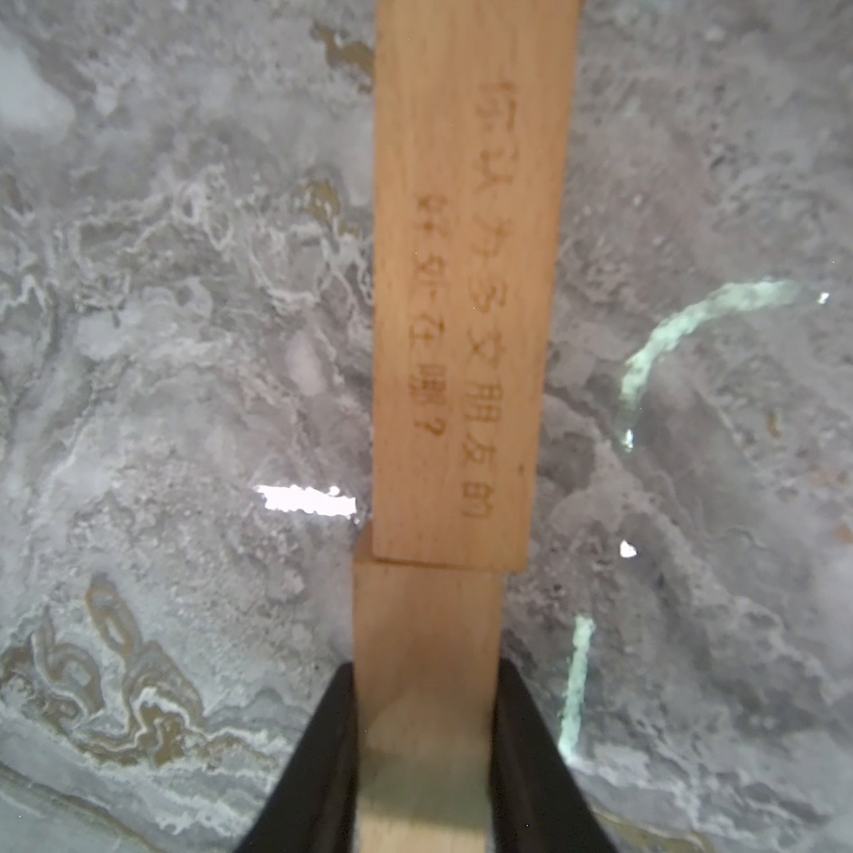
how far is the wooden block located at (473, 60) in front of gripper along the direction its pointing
7 millimeters
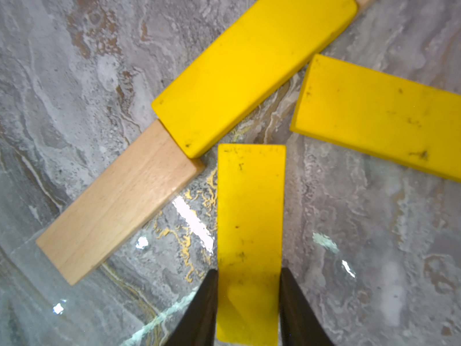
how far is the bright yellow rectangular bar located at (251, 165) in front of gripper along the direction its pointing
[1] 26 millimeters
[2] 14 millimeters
2
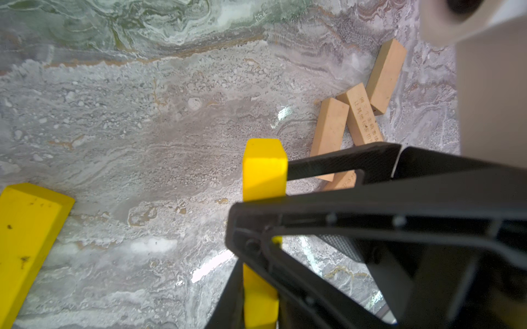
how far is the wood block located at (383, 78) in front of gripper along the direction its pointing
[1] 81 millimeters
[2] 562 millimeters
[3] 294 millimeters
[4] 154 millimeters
4
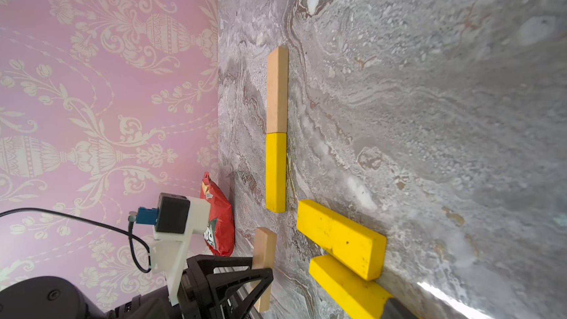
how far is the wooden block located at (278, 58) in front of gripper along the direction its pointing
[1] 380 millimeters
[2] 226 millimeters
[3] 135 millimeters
2
